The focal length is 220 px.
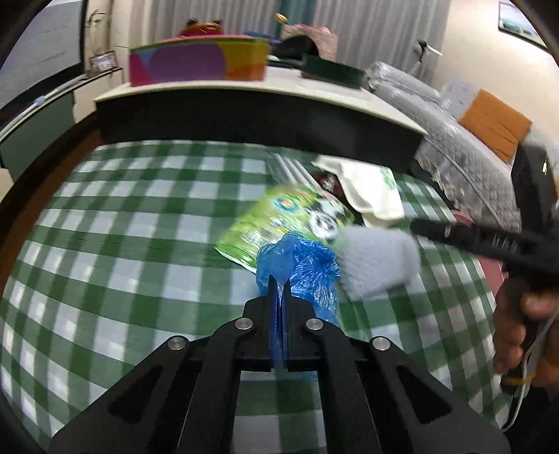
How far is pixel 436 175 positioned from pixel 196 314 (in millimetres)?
1023

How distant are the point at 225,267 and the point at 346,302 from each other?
0.360 ft

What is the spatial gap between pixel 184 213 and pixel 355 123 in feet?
0.89

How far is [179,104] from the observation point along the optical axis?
0.26 meters

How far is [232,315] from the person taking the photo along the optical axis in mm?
152

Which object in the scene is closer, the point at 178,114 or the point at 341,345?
the point at 341,345

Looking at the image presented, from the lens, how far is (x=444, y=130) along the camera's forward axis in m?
0.70

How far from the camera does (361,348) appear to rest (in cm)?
7.0

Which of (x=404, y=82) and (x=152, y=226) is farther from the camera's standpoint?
(x=404, y=82)

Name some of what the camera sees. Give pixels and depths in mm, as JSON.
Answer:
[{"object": "grey roll", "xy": [379, 262], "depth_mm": 172}, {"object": "multicoloured box", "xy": [196, 65], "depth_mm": 238}, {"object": "crumpled blue plastic bag", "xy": [300, 269], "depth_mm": 137}]

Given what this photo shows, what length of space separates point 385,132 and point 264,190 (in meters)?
0.22

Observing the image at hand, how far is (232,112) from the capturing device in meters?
0.27

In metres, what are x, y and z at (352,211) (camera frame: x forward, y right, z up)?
(0.247, 0.087, 0.020)

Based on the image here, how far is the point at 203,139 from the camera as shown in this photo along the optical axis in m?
0.30

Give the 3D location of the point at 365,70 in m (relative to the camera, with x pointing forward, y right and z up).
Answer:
(1.338, 0.722, 1.315)

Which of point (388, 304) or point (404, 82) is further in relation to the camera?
point (404, 82)

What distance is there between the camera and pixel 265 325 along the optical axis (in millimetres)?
80

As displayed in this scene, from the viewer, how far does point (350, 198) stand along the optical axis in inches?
8.98
